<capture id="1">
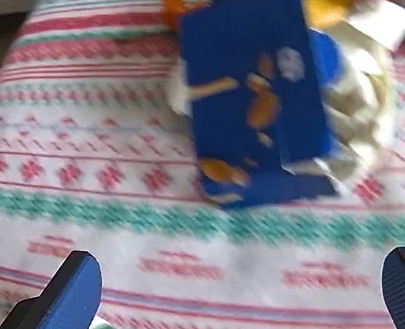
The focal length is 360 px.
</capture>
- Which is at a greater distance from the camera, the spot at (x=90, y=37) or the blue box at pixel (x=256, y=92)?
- the spot at (x=90, y=37)
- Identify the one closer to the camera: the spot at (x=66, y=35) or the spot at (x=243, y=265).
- the spot at (x=243, y=265)
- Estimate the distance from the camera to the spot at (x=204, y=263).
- 19.5 centimeters
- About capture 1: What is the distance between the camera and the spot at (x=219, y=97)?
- 18.5 centimeters
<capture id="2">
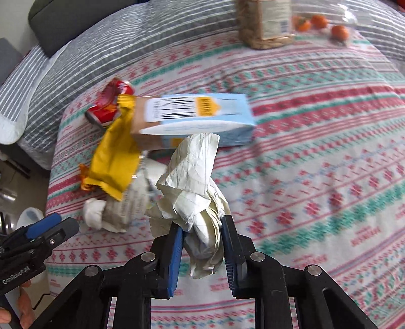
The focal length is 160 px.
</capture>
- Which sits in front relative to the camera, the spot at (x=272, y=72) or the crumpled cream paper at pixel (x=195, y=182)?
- the crumpled cream paper at pixel (x=195, y=182)
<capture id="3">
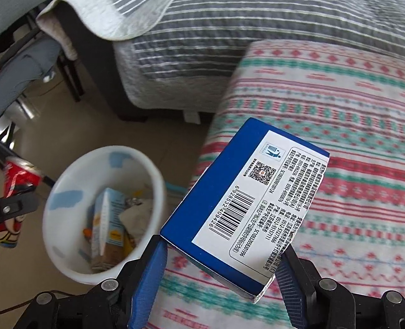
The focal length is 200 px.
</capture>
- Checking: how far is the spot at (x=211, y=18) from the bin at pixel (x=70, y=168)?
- 33.8 centimeters
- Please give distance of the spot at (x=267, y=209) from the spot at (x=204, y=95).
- 44.0 centimeters
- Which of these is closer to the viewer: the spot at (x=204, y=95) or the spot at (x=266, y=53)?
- the spot at (x=266, y=53)
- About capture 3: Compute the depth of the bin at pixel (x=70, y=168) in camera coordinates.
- 29.0 centimeters
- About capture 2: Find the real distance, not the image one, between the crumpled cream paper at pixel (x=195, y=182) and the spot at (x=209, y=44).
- 28.3 centimeters
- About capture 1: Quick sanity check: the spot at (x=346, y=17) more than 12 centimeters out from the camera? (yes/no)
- yes
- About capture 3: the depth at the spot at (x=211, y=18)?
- 33.1 centimeters
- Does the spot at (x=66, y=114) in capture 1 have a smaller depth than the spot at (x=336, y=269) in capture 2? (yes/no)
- no
